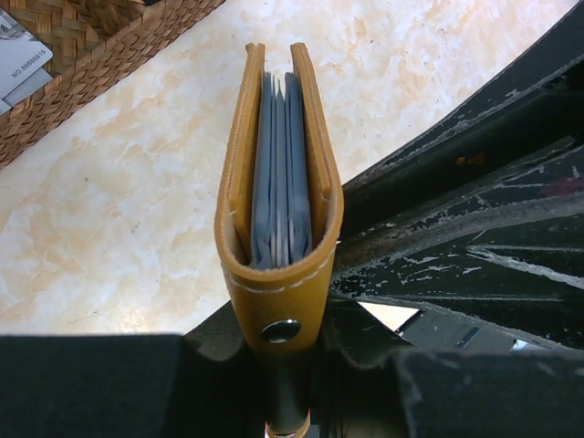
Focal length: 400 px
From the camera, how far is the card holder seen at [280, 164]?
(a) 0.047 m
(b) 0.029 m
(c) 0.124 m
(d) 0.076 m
d
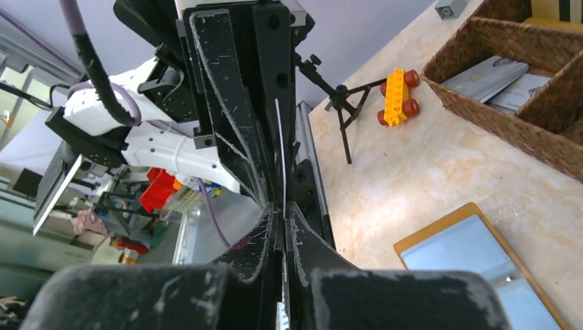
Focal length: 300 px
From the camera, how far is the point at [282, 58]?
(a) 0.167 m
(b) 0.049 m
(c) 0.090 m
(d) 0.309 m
a
